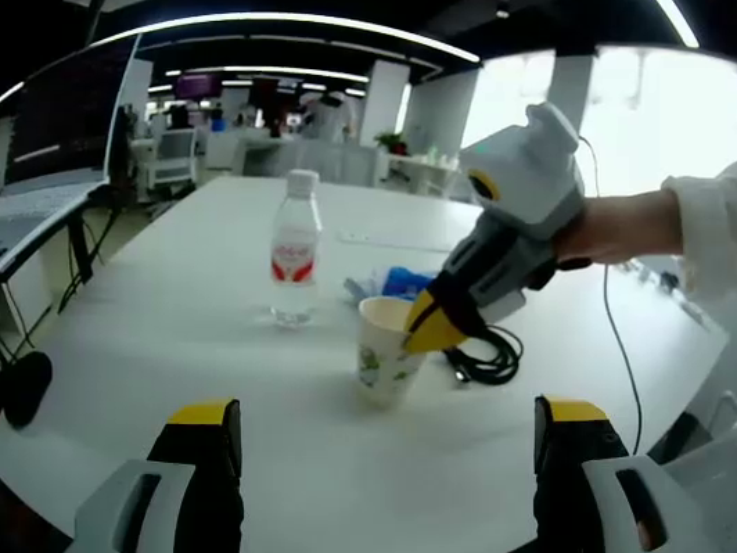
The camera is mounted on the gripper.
Prompt: Give me the direct distance from the point at (326,148) to the point at (466,187). I need it in feet. Tell me briefly.
Response: 6.6 ft

Prompt: what is the distance from camera to the point at (394,101) minus the distance to the point at (581,88)
I need it in feet. Tell me briefly.
Response: Roughly 10.1 ft.

Prompt: Assess if the point at (283,422) is at a larger distance from the camera than the point at (365,24). Yes or no?
Response: No.

